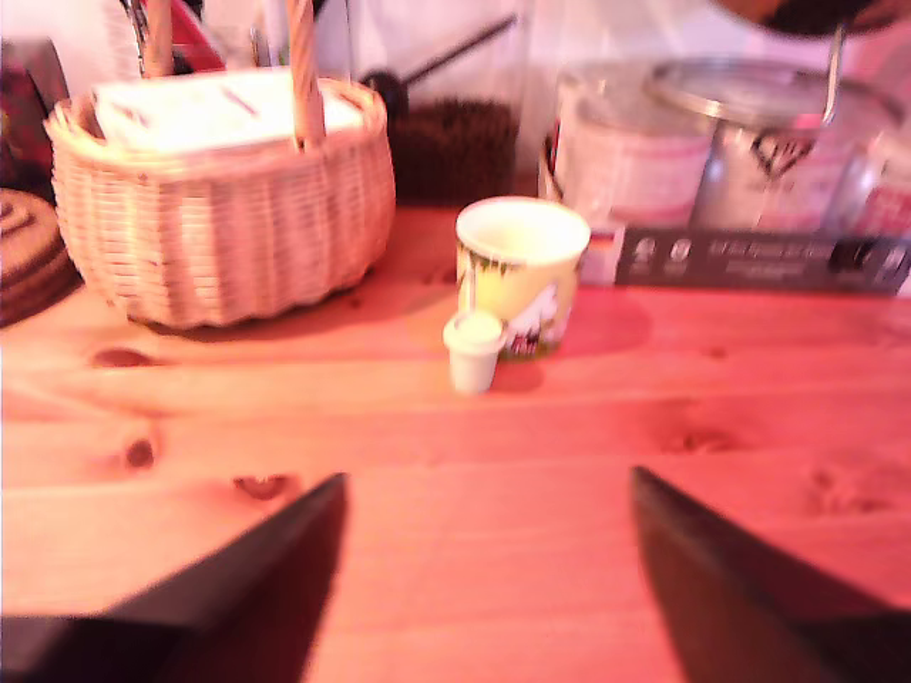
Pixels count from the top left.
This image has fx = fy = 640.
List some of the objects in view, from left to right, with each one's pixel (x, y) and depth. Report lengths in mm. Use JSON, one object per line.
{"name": "brown woven coaster", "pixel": [37, 269], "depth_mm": 443}
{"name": "wicker basket", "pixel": [219, 236], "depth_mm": 371}
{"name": "white paper stack", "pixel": [234, 108], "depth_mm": 416}
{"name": "black long-handled utensil", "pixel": [393, 88], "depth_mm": 556}
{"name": "glass jar", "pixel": [460, 67], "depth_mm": 612}
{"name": "small white cup", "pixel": [474, 340], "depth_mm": 364}
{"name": "yellow paper cup", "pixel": [518, 259], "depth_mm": 364}
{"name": "white can", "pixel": [625, 157], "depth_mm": 441}
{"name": "black cardboard tray", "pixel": [683, 256], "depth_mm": 479}

